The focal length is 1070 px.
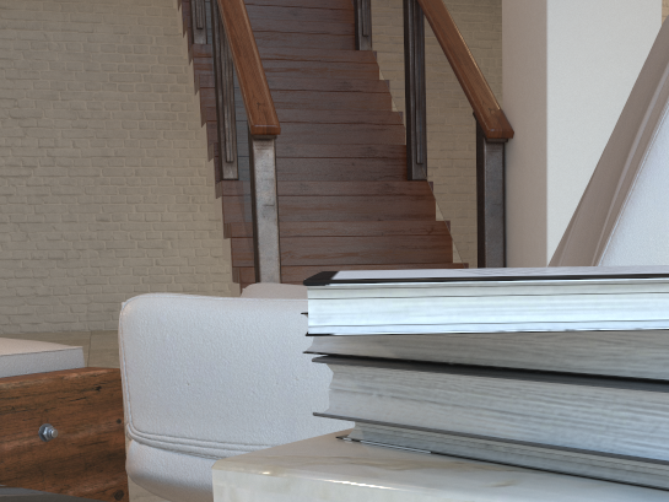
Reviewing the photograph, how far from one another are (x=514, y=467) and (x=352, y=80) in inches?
221

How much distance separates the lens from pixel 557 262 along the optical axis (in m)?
2.07

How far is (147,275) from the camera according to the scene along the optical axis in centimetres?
938

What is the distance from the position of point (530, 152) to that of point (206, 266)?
5749 millimetres

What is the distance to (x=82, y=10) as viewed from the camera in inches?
367

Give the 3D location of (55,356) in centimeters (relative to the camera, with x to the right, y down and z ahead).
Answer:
(-57, 22, 227)

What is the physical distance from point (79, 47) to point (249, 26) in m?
5.05

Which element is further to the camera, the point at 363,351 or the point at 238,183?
the point at 238,183

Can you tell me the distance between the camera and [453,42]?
472 centimetres

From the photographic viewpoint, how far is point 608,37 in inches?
155

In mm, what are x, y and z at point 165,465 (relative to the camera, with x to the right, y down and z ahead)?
(-220, 276, 1386)

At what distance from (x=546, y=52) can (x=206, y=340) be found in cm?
279

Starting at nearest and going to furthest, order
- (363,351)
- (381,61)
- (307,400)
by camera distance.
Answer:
(363,351) → (307,400) → (381,61)

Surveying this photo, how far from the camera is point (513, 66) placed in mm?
4210

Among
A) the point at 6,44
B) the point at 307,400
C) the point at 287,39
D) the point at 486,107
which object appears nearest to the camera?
the point at 307,400

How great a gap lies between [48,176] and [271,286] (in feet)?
23.8

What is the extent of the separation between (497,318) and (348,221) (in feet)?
15.0

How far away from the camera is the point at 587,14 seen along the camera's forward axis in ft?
12.9

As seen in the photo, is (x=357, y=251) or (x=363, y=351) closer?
(x=363, y=351)

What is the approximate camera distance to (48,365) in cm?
226

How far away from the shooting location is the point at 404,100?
18.0ft

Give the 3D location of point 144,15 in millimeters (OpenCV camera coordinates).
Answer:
(-1512, -1851, 9412)

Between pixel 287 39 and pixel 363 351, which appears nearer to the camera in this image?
pixel 363 351
